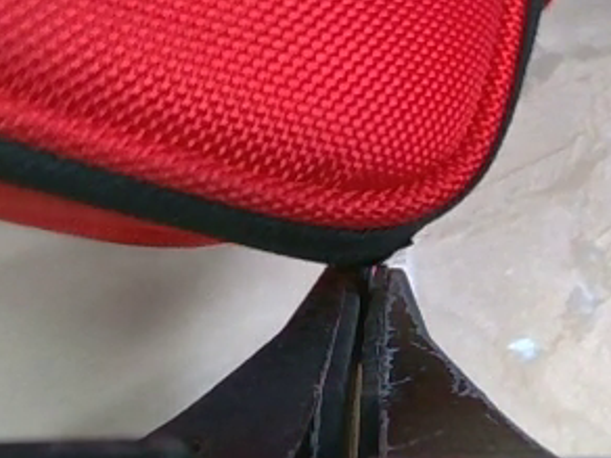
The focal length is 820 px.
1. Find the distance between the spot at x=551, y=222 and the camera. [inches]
9.4 in
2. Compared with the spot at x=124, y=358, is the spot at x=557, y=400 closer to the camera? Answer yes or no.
No
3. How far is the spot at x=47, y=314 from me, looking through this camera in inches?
7.2 in
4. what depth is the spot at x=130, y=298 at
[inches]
7.4 in
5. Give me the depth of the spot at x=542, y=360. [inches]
9.2 in
